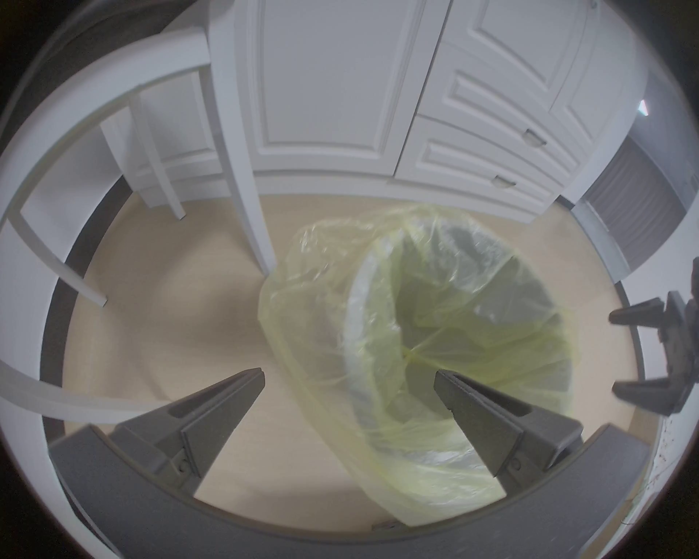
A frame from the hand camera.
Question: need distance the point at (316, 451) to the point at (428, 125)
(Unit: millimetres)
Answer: 692 mm

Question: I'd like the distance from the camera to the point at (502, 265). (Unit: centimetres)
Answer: 17.1 cm

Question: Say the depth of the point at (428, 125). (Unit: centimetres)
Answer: 35.1 cm

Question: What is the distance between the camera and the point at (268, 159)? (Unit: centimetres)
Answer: 39.7 cm

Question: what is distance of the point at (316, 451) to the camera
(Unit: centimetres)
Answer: 22.9 cm

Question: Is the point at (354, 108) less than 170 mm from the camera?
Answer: No

